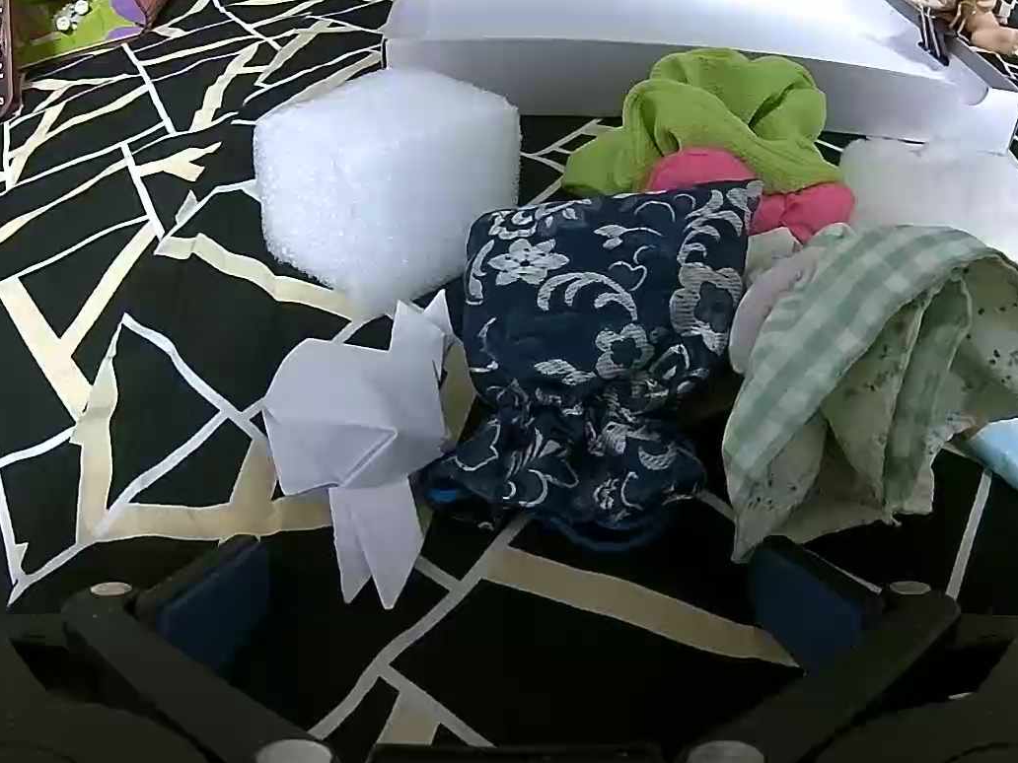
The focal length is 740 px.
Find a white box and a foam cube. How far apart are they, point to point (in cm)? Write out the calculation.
White box: at (565, 51), depth ~ 27.3 cm
Foam cube: at (373, 175), depth ~ 18.2 cm
Offset across the image ~ 9.5 cm
Depth offset = 27.3 - 18.2 = 9.1 cm
Straight-line distance = sqrt(offset across the image**2 + depth offset**2) = sqrt(9.5**2 + 9.1**2) = 13.2 cm
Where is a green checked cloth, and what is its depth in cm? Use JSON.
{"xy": [915, 336], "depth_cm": 11.6}
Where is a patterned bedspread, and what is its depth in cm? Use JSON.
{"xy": [12, 393], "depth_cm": 18.4}
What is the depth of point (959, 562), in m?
0.152
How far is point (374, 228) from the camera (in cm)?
18.9
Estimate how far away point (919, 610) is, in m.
0.079
